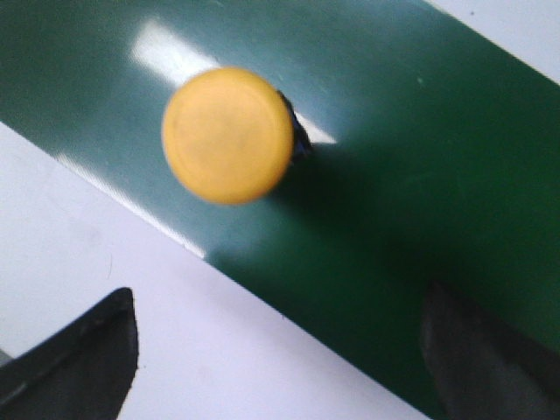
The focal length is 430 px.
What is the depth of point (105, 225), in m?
0.278
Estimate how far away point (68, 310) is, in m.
0.284
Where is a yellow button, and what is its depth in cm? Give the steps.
Location: (228, 130)
Opposite edges: (227, 67), (227, 203)
Size in pixels = 203 − 67 = 136 px
True size ≈ 3.0 cm
Distance = focal length × true size ÷ size in pixels = 430 × 3.0 ÷ 136 = 9.5 cm
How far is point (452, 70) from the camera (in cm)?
18.5
